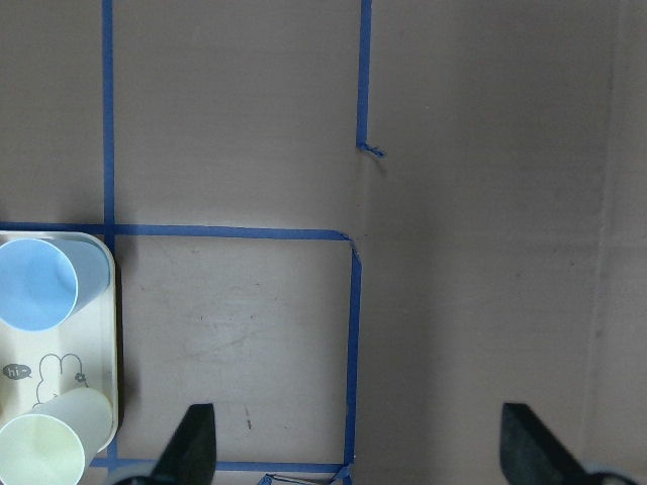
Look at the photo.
The end effector points straight at the white cup at (51,444) after shifting 27.9 centimeters to the left and 16.7 centimeters down.
The remaining forward travel before the fingers are even with the white cup at (51,444) is 27.0 centimeters.
